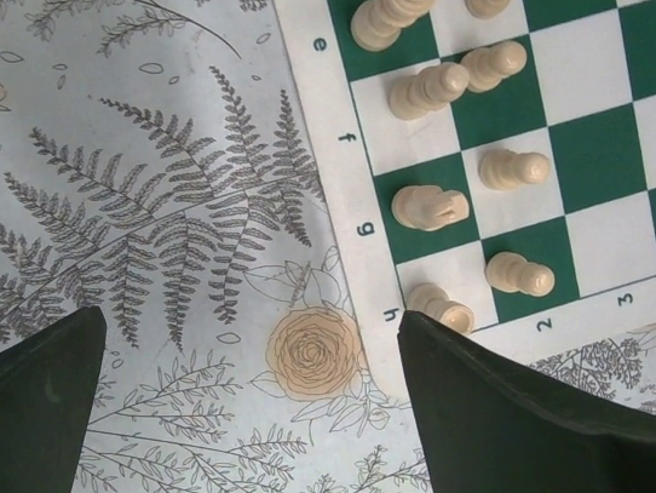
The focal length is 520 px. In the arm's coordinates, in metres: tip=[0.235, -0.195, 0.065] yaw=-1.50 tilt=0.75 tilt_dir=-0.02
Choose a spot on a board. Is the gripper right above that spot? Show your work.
Board: at (634, 99)
Going straight down, the gripper lands at: (242, 284)
Error right in the picture ≈ 0.158 m
Error up in the picture ≈ 0.075 m
Picture right, in the arm's axes = (cos(yaw), sin(yaw)) = (cos(-1.50), sin(-1.50)) = (0.071, -0.997)
Picture up, in the arm's axes = (-sin(yaw), cos(yaw)) = (0.997, 0.071)
Move = error right * picture right + error up * picture up = 0.158 * (0.071, -0.997) + 0.075 * (0.997, 0.071) = (0.086, -0.152) m
Goal = tip + move = (0.235, -0.195) + (0.086, -0.152) = (0.321, -0.347) m
Length of the move = sqrt(0.086^2 + (-0.152)^2) = 0.175 m
Lined up (within 0.02 m)? 0.175 >= 0.02, so no
